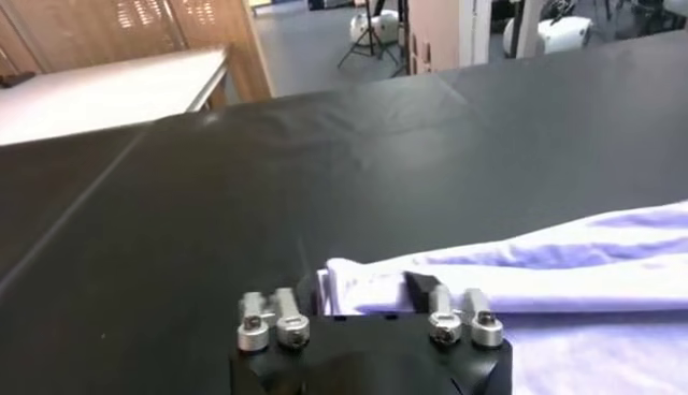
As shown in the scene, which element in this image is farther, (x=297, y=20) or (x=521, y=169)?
(x=297, y=20)

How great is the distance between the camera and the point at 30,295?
33.2 centimetres

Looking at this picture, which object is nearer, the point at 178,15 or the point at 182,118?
the point at 182,118

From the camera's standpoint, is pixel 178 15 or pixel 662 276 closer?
pixel 662 276

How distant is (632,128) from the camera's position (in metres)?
0.396

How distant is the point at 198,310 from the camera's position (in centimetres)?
28.8

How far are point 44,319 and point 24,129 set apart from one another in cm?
63.7

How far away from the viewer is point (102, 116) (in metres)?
0.715

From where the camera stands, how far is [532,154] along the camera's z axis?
1.261 ft

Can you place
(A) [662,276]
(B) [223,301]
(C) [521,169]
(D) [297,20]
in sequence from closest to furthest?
(A) [662,276]
(B) [223,301]
(C) [521,169]
(D) [297,20]

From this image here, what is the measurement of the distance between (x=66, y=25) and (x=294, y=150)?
49.49 inches

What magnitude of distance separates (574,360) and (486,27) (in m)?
1.278

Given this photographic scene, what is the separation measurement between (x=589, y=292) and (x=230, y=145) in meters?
0.451

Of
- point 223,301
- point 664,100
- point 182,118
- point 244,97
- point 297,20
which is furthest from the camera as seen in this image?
point 297,20

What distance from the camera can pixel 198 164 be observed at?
48.1cm

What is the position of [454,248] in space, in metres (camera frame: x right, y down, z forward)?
(0.086, 0.039, 0.276)

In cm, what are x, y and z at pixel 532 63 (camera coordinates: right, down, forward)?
(31.1, -22.3, 58.0)

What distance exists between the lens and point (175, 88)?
0.789 metres

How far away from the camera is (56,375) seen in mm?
261

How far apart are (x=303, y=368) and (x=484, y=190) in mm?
273

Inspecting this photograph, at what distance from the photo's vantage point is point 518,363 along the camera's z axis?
209 mm

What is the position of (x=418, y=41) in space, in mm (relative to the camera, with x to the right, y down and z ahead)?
(361, -763, 1708)

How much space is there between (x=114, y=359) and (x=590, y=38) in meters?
3.440
